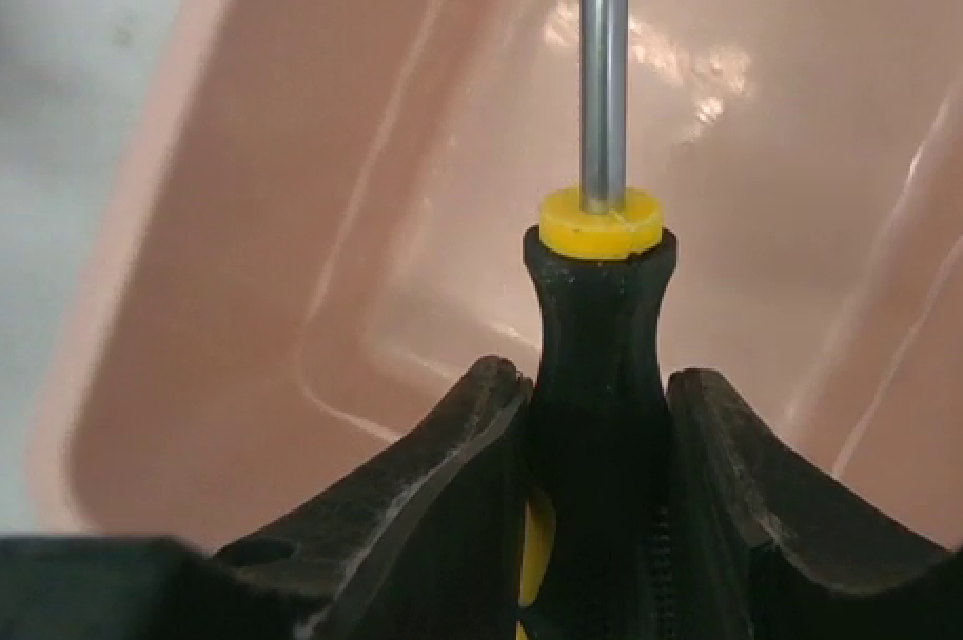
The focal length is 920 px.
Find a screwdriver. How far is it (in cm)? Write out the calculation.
Pixel: (595, 586)
Edges: (525, 263), (673, 263)
Span in the image = 673 − 525 = 148 px
True span ≈ 2.0 cm
Depth = focal length × true span ÷ span in the image = 920 × 2.0 ÷ 148 = 12.4 cm
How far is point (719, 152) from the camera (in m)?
0.324
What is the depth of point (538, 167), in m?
0.331
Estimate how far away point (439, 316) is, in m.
0.342
